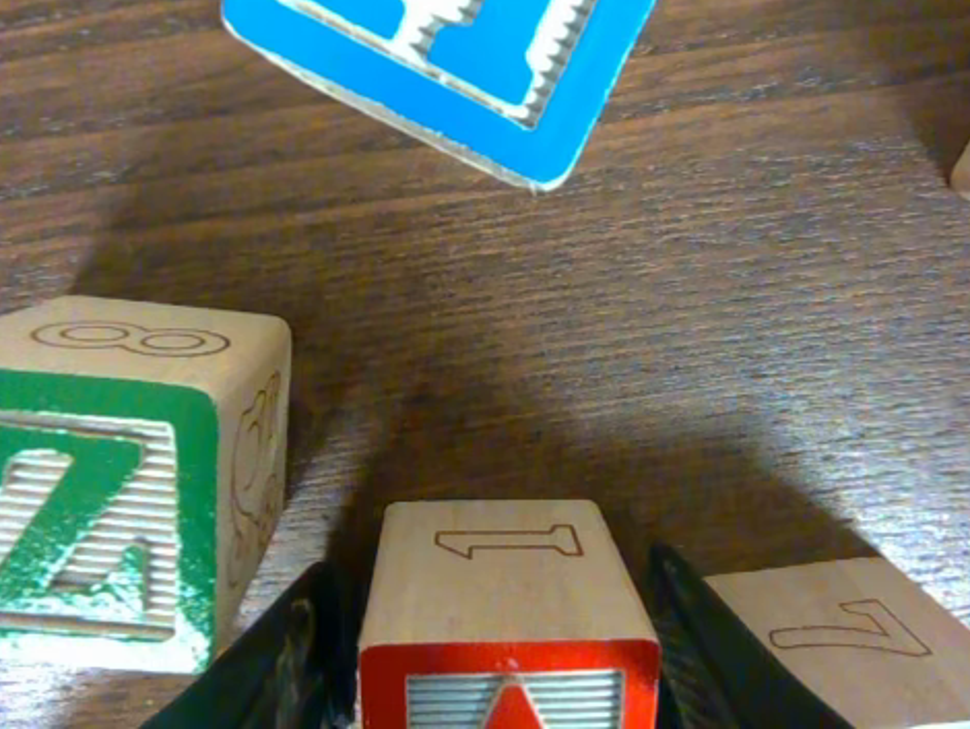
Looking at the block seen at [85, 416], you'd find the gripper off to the right in this shot.
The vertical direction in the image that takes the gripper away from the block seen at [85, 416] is down.
